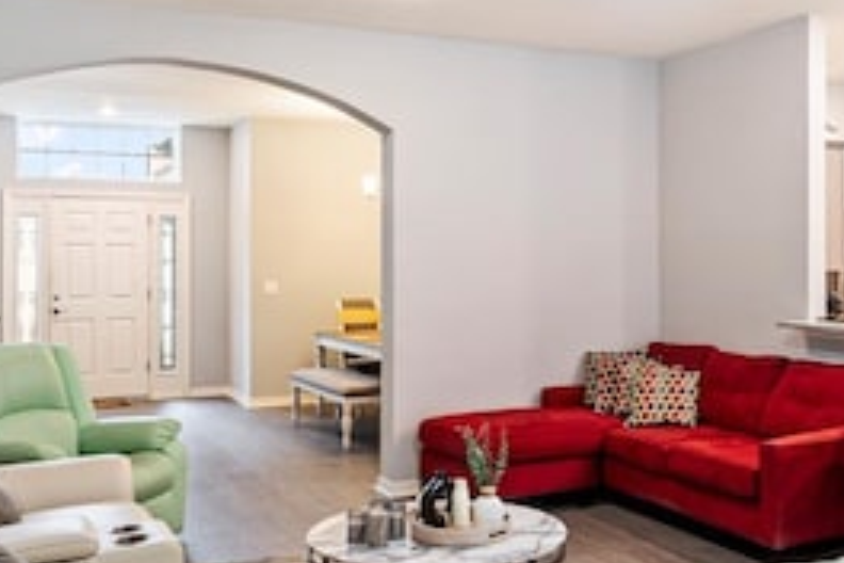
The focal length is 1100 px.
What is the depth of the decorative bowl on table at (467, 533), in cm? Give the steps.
Opposite edges: (411, 533), (506, 533)
True size ≈ 31.3 cm
Size in pixels = 506 − 411 = 95 px
Distance from the camera = focal length × true size ÷ size in pixels = 1100 × 31.3 ÷ 95 = 362.4 cm
